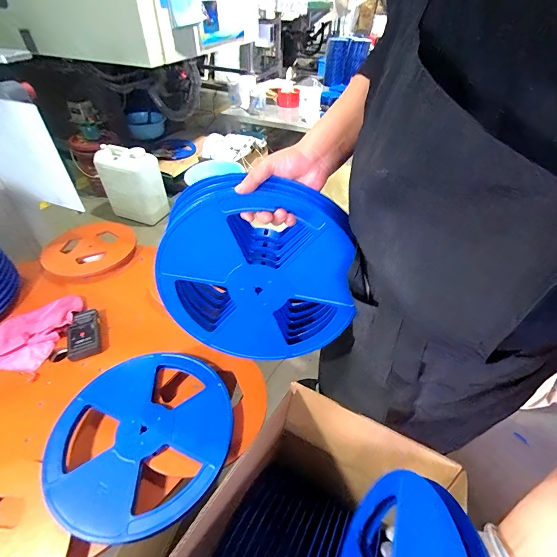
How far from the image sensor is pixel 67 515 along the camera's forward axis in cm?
48.9

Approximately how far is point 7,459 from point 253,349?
48.7 centimetres

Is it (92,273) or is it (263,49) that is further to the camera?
(263,49)

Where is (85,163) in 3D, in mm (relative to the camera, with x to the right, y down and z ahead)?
(-1176, -698, 1925)

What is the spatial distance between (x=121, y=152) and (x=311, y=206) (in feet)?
5.280

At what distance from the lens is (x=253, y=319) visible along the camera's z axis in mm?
556

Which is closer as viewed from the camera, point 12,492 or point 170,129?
point 12,492

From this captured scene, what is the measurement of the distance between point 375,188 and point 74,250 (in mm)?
986

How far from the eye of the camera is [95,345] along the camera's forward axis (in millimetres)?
758

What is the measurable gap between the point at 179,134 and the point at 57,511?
2.280 metres

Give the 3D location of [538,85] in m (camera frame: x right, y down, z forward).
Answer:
(0.138, -0.103, 0.168)

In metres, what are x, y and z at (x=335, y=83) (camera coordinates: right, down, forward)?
(0.426, -1.456, 2.359)

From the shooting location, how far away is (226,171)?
6.270 feet

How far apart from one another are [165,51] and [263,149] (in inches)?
29.48

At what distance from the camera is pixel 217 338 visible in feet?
1.899

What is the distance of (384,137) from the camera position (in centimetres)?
25.2

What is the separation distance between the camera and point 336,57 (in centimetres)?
236.4

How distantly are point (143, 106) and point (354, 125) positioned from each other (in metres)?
2.164

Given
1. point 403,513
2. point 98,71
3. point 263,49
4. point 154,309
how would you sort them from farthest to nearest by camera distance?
point 263,49
point 98,71
point 154,309
point 403,513

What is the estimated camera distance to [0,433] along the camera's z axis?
605 millimetres

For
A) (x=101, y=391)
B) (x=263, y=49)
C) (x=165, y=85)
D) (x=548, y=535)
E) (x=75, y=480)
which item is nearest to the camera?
(x=548, y=535)

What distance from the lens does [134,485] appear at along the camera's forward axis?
0.524 metres
